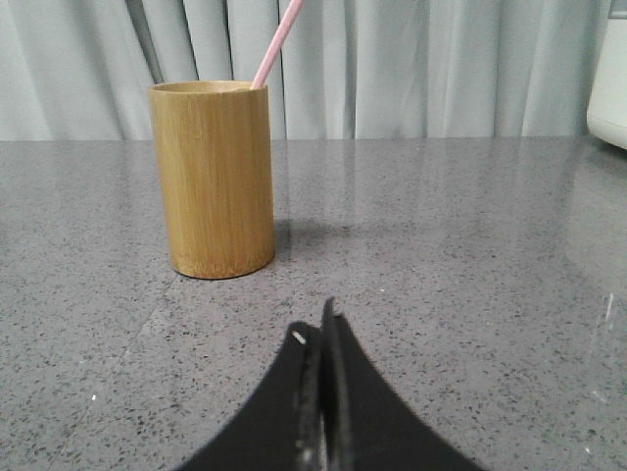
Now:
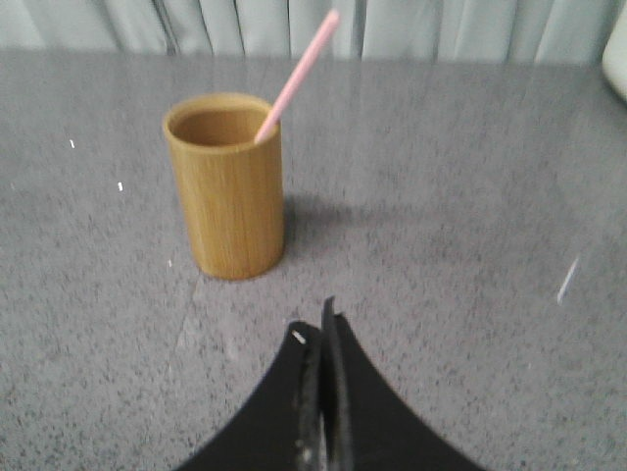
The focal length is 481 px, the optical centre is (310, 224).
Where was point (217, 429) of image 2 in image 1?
[178, 407]
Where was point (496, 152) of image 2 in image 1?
[496, 187]
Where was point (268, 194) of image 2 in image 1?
[255, 166]
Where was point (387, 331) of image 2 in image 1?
[395, 314]
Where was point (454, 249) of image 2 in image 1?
[464, 251]
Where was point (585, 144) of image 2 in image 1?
[587, 181]
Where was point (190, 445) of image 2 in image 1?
[140, 424]
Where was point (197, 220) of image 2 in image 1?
[176, 195]
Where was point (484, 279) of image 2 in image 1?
[503, 271]
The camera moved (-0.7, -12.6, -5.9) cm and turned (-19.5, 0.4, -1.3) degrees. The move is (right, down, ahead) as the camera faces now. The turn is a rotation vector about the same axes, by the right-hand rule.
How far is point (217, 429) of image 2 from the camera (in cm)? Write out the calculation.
Match in image 1: (178, 407)
Lens distortion: small
Without the rotation = (178, 407) rotated by (19.5, -0.4, 1.3) degrees = (181, 233)
Shift in y = 233 - 429 = -196 px
Pixels from centre = 233 - 224 = 9 px
Depth = (focal length · move down - pixels from centre · move ahead) / shift = (481 · (-12.6) - 9 · (-5.9)) / (-196) = (-6060.6 - (-53.1)) / (-196) = -6007.5 / (-196) = 30.7 cm
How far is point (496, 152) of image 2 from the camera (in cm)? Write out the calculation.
Match in image 1: (496, 187)
Lens distortion: small
Without the rotation = (496, 187) rotated by (19.5, -0.4, 1.3) degrees = (511, 16)
Shift in y = 16 - 152 = -136 px
Pixels from centre = 16 - 224 = -208 px
Depth = (focal length · move down - pixels from centre · move ahead) / shift = (481 · (-12.6) - (-208) · (-5.9)) / (-136) = (-6060.6 - 1227.2) / (-136) = -7287.8 / (-136) = 53.6 cm
